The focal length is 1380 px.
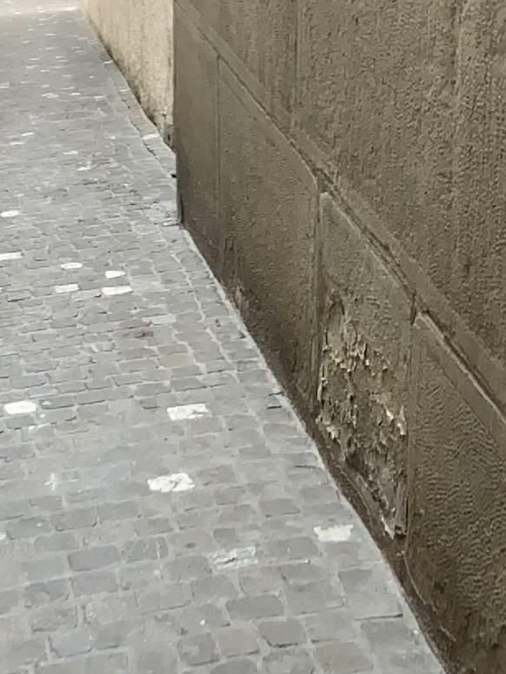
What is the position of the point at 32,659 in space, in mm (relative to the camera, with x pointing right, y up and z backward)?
(-431, -628, -2694)

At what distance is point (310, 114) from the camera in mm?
3361

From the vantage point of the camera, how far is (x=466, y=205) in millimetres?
2262

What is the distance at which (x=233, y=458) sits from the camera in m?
3.54

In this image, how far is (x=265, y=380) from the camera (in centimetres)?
406

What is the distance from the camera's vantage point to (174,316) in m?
4.63

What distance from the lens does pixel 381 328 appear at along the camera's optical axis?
287 cm

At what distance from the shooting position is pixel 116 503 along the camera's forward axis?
3.32 metres

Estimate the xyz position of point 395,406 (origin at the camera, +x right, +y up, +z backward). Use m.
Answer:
(0.29, -0.14, -2.81)

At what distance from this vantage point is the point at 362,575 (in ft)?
9.58

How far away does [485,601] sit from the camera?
2323 mm
